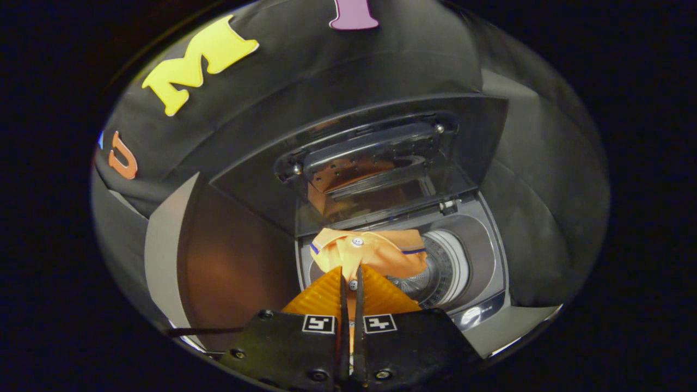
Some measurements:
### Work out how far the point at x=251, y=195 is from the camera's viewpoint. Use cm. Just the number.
19

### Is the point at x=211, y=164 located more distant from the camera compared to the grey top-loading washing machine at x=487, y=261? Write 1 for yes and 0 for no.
1

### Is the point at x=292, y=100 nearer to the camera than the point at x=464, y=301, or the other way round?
point at x=464, y=301

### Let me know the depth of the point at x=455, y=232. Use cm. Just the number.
29

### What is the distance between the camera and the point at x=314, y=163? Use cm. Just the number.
16

